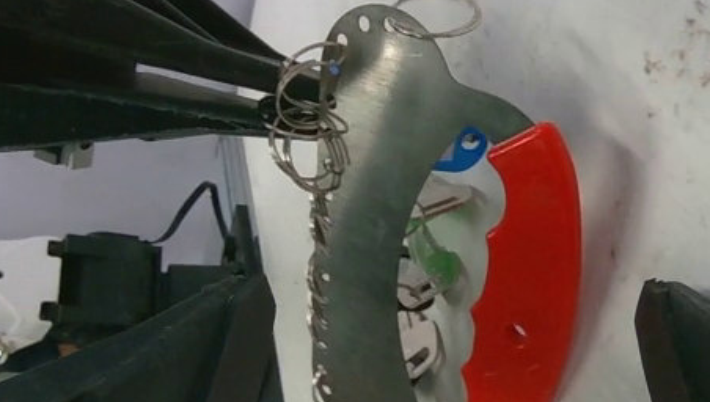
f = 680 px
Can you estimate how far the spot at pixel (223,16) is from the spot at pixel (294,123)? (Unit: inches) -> 2 inches.
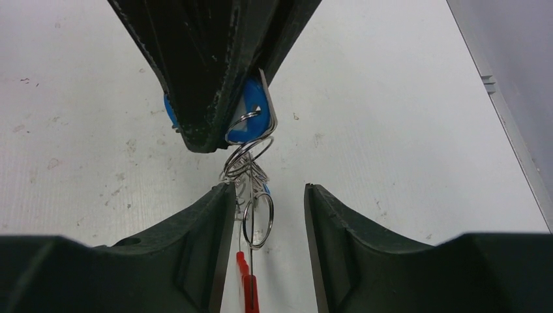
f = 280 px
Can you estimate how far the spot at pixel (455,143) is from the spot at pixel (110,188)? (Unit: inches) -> 16 inches.
